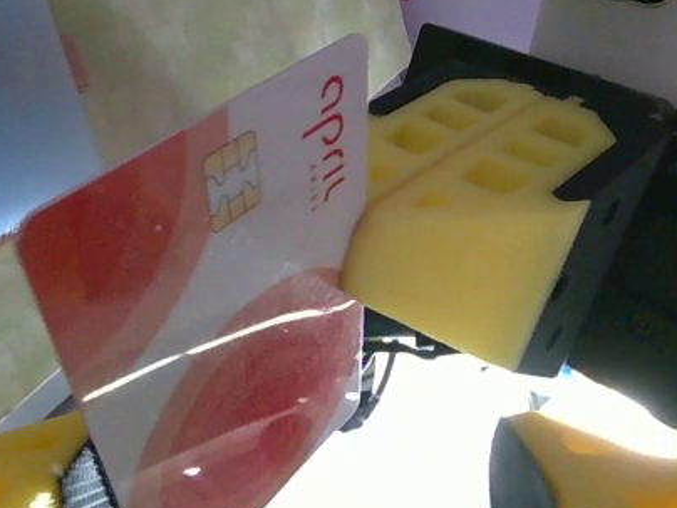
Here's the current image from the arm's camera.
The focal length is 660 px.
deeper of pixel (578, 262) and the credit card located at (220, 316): pixel (578, 262)
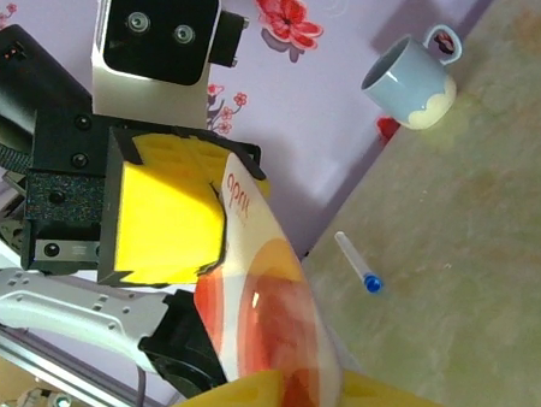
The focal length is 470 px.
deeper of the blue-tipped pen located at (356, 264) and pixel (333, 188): pixel (333, 188)
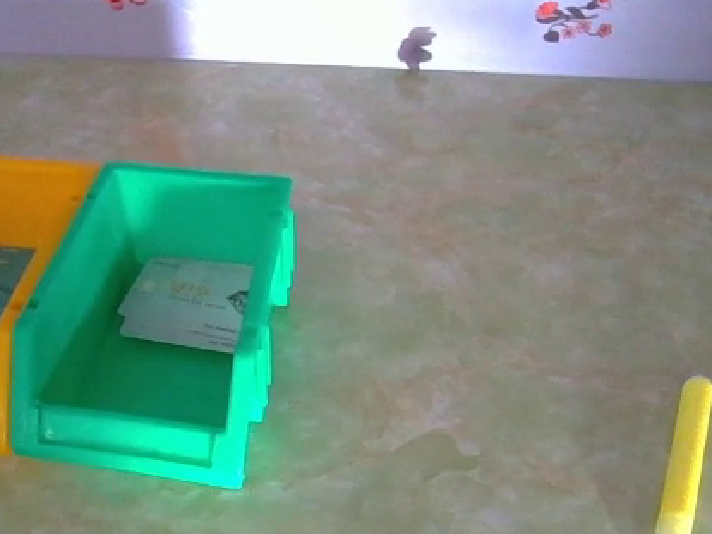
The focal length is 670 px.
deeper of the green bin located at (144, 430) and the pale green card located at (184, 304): the pale green card
